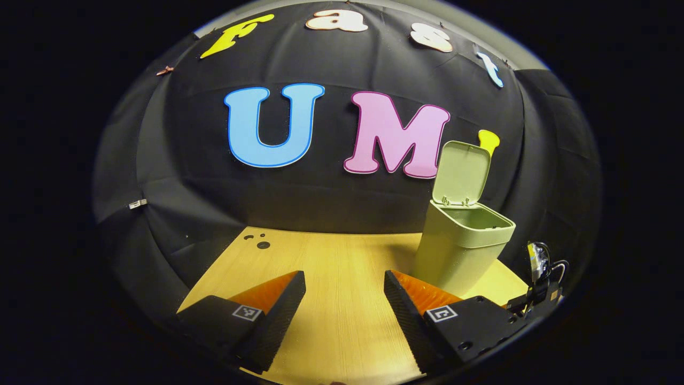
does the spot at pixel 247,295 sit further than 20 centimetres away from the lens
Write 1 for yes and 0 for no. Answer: 0
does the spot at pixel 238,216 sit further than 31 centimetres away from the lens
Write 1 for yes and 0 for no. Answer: 1
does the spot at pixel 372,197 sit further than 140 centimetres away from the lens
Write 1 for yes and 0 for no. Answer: 0
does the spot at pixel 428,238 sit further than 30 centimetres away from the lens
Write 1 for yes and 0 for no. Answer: 1
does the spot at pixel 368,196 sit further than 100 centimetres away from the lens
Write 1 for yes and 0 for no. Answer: 0
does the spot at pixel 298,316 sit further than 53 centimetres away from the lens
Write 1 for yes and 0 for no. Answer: 0
